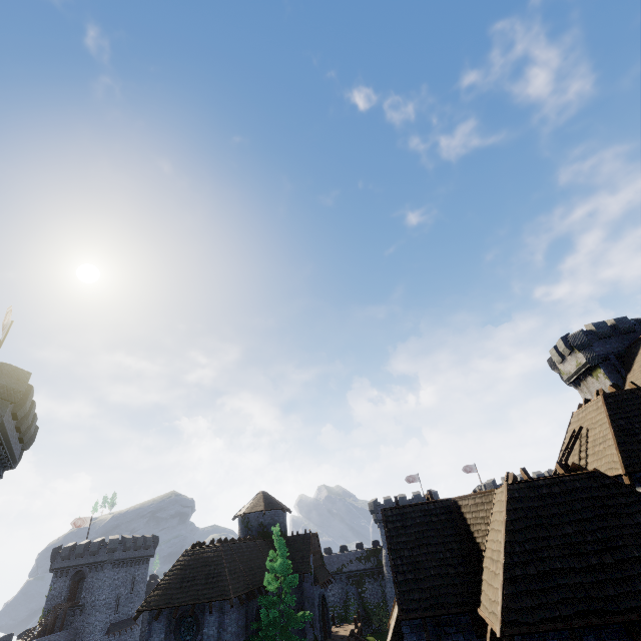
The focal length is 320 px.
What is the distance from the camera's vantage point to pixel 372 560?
5359cm

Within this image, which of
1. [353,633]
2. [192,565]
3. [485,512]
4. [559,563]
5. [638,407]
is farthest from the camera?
[353,633]

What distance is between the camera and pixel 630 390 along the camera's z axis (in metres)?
14.3

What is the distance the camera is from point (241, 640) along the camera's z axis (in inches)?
887

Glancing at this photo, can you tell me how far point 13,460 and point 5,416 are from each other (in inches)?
310

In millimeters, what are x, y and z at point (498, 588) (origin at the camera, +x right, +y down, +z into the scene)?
(4932, 7432, 8891)

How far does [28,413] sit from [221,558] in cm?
1703

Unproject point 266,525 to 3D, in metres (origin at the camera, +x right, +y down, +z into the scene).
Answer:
(-5.86, 22.39, 35.03)

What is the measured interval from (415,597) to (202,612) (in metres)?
19.1

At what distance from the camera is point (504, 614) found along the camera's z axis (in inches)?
319

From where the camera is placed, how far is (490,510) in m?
12.1

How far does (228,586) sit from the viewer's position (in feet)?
73.2

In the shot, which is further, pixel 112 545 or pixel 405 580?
pixel 112 545

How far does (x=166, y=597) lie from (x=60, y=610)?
40.1 meters

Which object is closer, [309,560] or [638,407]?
[638,407]

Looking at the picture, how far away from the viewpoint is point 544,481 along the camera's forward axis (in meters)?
10.8

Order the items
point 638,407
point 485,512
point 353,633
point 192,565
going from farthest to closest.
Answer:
point 353,633, point 192,565, point 638,407, point 485,512

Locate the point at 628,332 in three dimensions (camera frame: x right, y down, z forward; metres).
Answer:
(32.16, 1.20, 33.47)

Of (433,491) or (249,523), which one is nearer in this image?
(249,523)

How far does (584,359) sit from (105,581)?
7136 centimetres

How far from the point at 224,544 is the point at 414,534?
1985 centimetres

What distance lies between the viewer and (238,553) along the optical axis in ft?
87.8

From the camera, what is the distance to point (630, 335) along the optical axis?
110 ft
